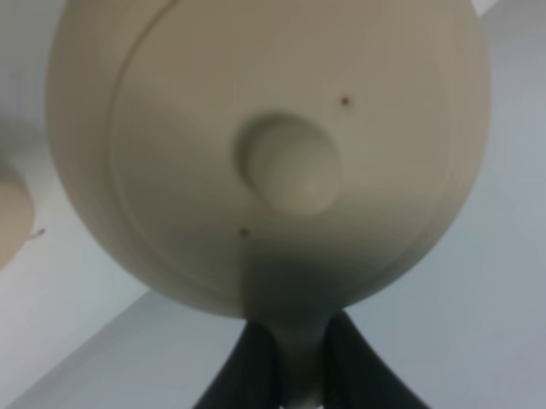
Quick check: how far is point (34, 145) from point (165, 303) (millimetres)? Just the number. 277
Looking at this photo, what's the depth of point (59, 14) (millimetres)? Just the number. 148
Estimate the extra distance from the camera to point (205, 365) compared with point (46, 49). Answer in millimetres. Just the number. 282
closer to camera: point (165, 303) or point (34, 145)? point (34, 145)
